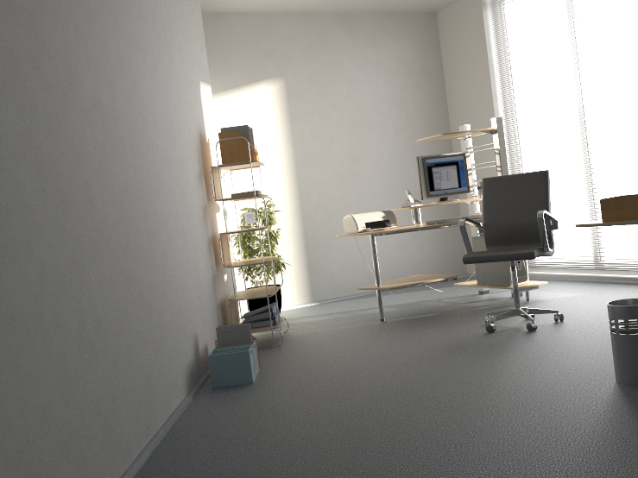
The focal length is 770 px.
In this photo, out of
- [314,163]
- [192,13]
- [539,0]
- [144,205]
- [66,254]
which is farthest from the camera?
[314,163]

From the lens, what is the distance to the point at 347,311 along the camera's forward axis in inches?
276

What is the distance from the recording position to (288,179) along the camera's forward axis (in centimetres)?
775

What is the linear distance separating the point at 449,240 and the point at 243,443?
18.3ft

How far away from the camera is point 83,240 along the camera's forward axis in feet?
9.58

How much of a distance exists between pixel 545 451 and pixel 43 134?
2.11 metres

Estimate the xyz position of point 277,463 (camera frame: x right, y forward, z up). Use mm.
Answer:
(-163, 3031, -885)

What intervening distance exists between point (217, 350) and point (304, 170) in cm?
344

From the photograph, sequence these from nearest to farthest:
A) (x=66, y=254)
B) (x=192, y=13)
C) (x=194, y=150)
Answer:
(x=66, y=254) → (x=194, y=150) → (x=192, y=13)

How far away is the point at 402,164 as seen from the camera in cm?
832

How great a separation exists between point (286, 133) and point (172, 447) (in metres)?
4.76

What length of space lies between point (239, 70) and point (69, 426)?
18.0ft

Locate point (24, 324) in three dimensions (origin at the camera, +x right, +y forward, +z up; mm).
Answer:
(-885, 2317, -258)

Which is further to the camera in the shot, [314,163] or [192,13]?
[314,163]

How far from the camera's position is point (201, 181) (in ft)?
18.3

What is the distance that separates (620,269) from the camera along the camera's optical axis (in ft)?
22.1

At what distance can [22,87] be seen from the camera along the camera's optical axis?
2.51 m

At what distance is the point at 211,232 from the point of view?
5760 millimetres

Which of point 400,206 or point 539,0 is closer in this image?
point 539,0

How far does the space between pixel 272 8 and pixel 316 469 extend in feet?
18.5

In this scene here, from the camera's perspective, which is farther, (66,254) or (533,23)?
(533,23)

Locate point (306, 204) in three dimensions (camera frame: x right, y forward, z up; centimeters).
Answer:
(-13, 782, 35)

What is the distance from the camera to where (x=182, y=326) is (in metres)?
4.41
